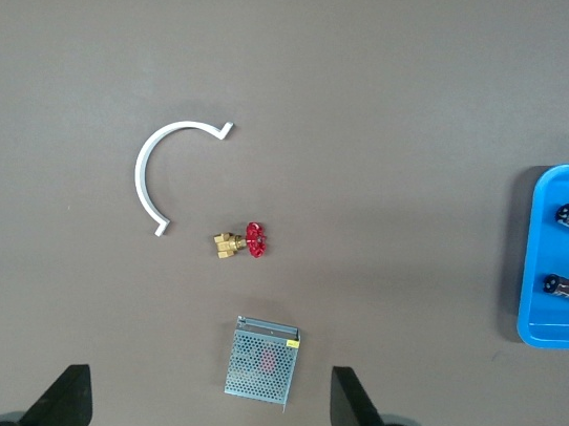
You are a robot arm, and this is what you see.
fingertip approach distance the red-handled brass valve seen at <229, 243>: 45cm
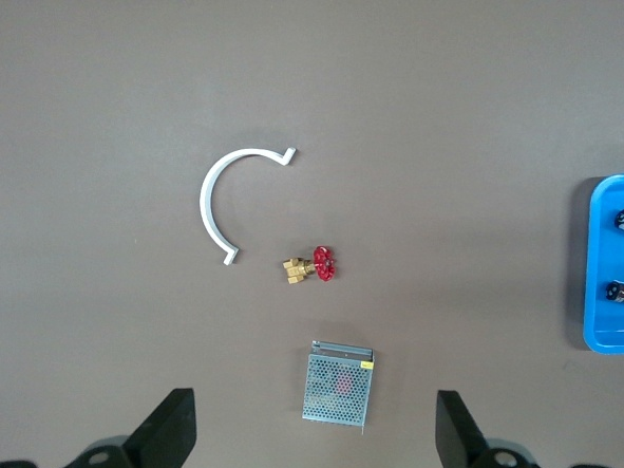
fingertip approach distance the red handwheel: 43cm
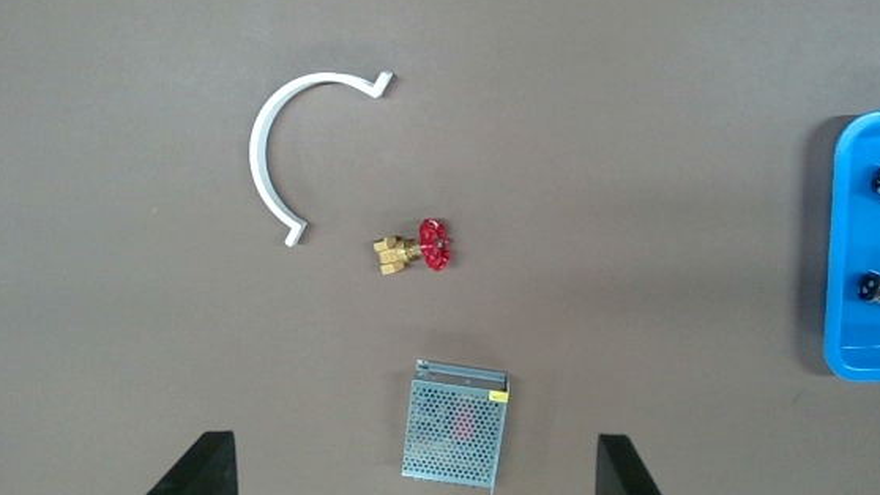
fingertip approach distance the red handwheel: 43cm
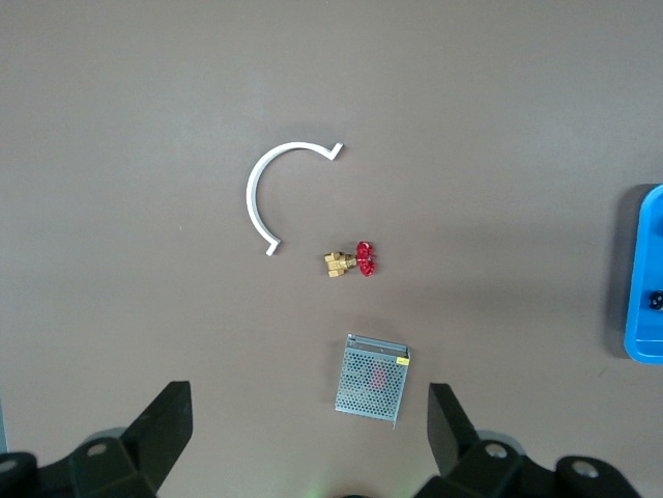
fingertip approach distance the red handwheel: 43cm
